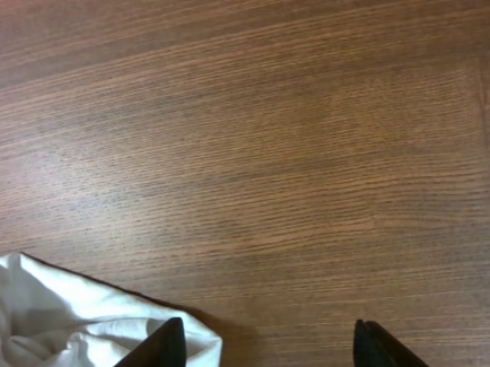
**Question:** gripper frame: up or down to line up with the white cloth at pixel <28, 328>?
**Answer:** down

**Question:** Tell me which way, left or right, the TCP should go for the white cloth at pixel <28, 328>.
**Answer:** left

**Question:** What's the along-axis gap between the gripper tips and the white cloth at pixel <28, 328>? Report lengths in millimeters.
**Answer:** 133

